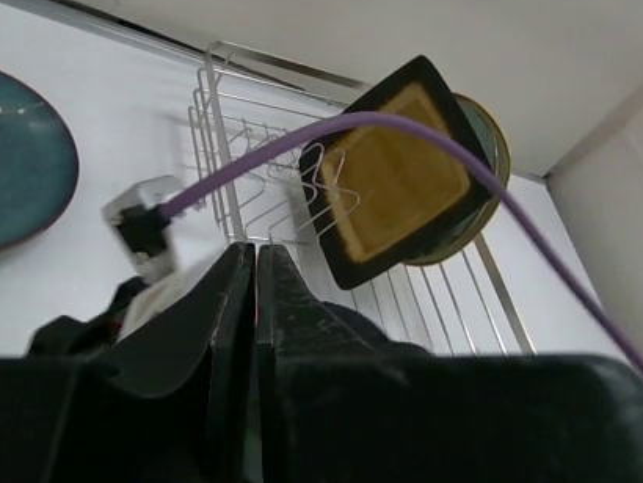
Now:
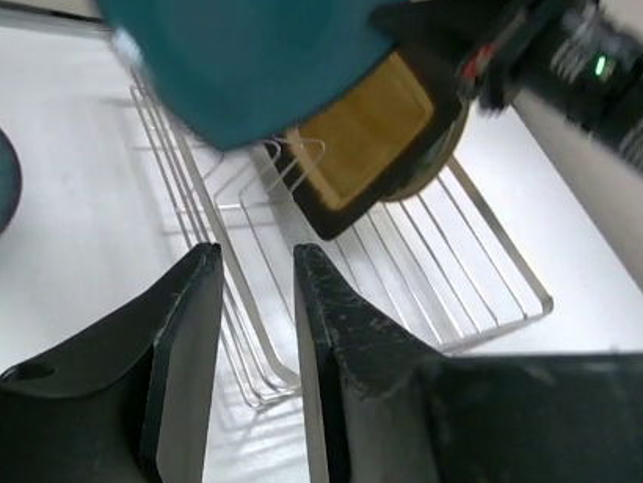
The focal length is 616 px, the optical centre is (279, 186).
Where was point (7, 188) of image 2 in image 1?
[62, 183]
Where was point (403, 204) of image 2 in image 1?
[424, 270]
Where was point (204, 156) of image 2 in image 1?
[245, 185]
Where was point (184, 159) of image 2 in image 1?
[225, 184]
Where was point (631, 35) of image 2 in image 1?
moved
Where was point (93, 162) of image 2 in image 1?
[142, 172]
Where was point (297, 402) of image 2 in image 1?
hidden
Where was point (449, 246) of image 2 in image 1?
[459, 316]
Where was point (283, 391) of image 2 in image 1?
hidden
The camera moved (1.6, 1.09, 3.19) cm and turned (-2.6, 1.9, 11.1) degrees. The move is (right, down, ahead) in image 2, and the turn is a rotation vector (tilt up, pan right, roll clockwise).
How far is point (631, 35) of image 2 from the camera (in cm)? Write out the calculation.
Same point in image 1: it moved, so can't triangulate
Estimated depth ≈ 33.3 cm
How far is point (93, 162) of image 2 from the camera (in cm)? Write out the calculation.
Same point in image 1: (142, 172)
Lens distortion: small
With the camera's turn undone = (142, 172) rotated by (2.6, -1.9, -11.1) degrees = (118, 173)
Parallax in x = 118 − 93 = 25 px
Pixels from centre = 118 − 279 = -161 px
Depth = (focal length × move right − pixels from centre × move ahead) / parallax = (616 × 1.6 − (-161) × 3.19) / 25 = (985.6 − (-513.59)) / 25 = 1499.19 / 25 = 60.0 cm
